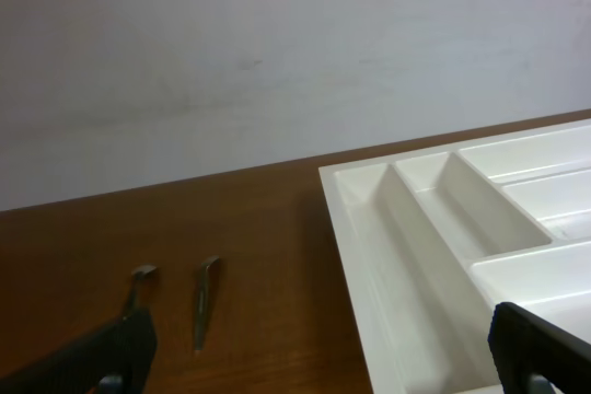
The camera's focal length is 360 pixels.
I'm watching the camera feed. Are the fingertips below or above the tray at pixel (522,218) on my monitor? Below
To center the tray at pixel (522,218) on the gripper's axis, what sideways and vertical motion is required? Right: 178 mm / down: 84 mm
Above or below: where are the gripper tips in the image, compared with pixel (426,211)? Below
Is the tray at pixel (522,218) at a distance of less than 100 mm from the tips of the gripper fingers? No
